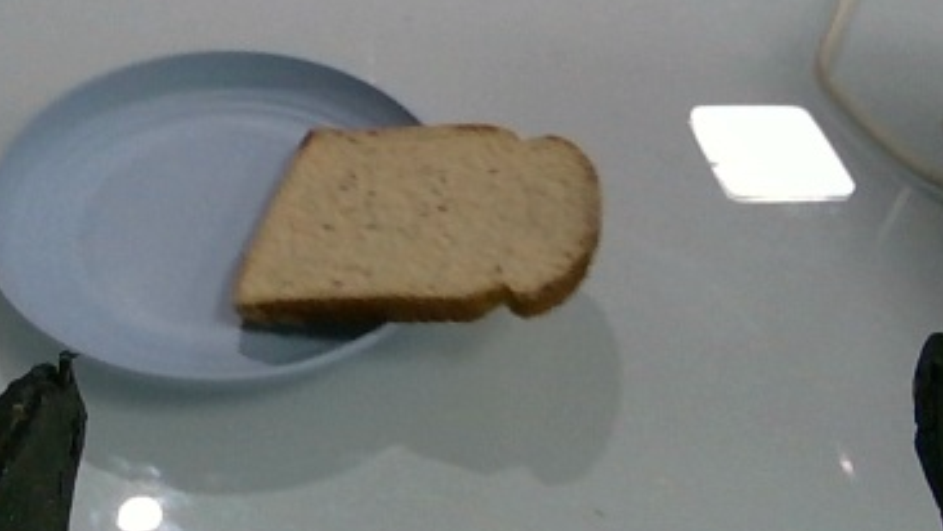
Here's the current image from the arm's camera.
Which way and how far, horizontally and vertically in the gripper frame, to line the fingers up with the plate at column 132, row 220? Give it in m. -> Left: 0.114 m / down: 0.186 m.
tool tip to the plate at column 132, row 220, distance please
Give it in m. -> 0.360 m.
